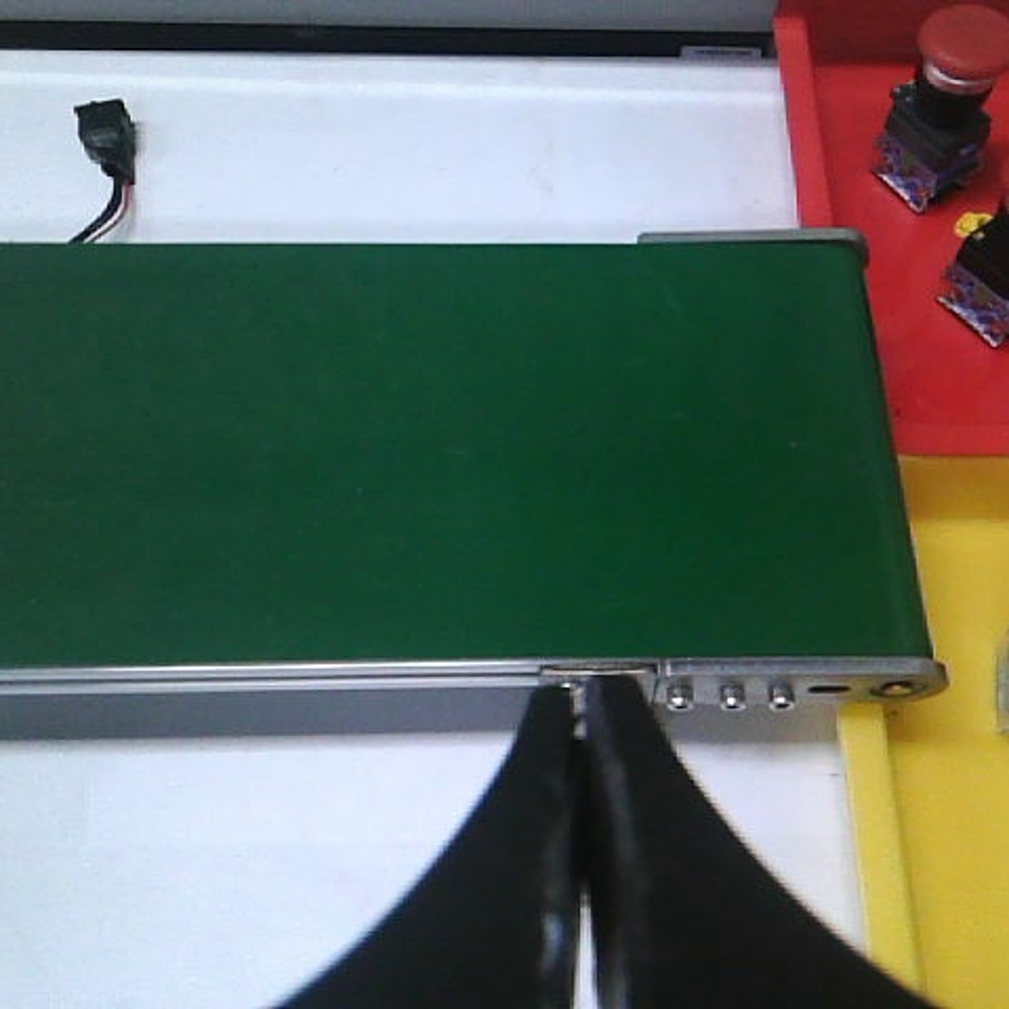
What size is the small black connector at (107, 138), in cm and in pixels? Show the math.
Actual size ≈ 3.5 cm
Edge pixels: (102, 102), (114, 177)
Size in the image = √((114 - 102)² + (177 - 102)²) = 76 px
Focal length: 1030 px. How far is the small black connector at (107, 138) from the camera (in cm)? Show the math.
Depth = focal length · actual size / size in the image = 1030 · 3.5 / 76 = 47.4 cm
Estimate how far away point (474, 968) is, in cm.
6.4
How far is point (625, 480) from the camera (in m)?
0.312
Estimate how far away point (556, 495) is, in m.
0.309
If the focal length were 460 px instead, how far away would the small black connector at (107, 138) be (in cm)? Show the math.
Depth = focal length · actual size / size in the image = 460 · 3.5 / 76 = 21.2 cm
